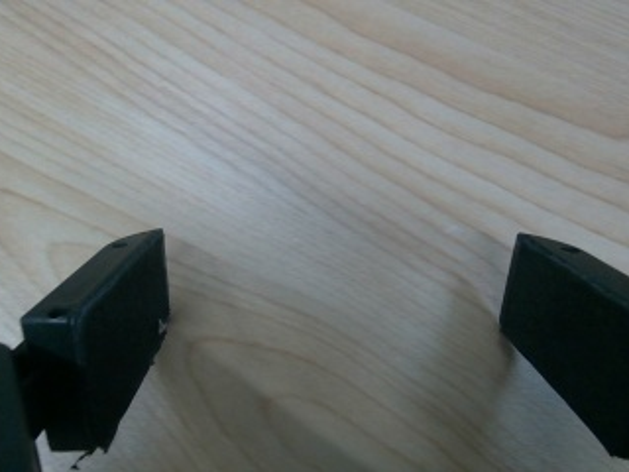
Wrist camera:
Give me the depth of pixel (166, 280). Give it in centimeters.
about 10.0 centimetres
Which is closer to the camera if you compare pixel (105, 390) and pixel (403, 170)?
pixel (105, 390)
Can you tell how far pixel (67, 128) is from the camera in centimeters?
about 12.1 centimetres
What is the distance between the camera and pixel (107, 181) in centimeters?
about 11.4 centimetres
